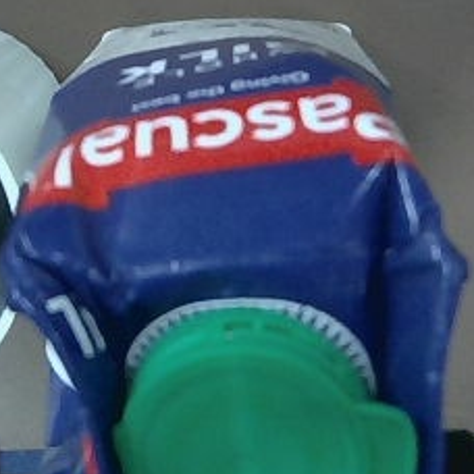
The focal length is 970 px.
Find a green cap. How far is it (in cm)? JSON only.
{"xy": [265, 462], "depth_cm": 11.2}
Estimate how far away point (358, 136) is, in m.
0.125
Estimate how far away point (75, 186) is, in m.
0.129
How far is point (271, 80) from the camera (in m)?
0.143
